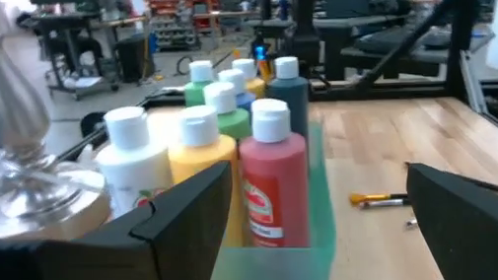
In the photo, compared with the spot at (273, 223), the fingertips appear higher.
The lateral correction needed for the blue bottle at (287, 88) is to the left.
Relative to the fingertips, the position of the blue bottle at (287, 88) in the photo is higher.
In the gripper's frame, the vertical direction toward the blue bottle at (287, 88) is down.
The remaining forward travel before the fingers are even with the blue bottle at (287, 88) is 29.6 centimeters.
